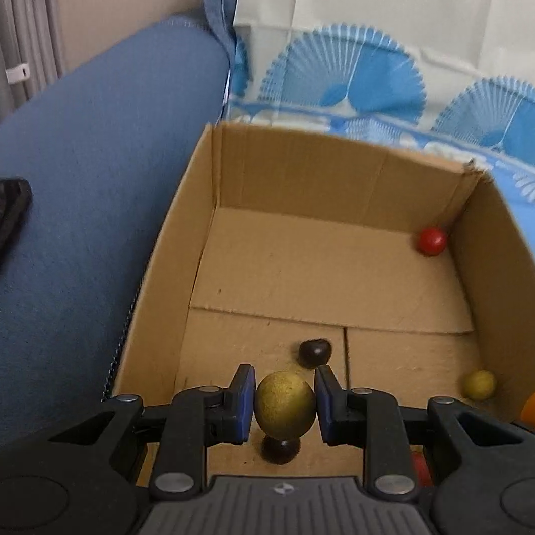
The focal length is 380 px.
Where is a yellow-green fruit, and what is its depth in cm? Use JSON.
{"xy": [284, 410], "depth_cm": 12.3}
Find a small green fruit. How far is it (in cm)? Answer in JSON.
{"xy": [479, 384], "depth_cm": 27.9}
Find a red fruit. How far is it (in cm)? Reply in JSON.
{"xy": [432, 241], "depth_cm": 37.8}
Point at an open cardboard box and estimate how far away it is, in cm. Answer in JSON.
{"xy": [177, 227], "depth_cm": 25.2}
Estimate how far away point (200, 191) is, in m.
0.31
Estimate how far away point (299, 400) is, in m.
0.13
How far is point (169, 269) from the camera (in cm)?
24.2
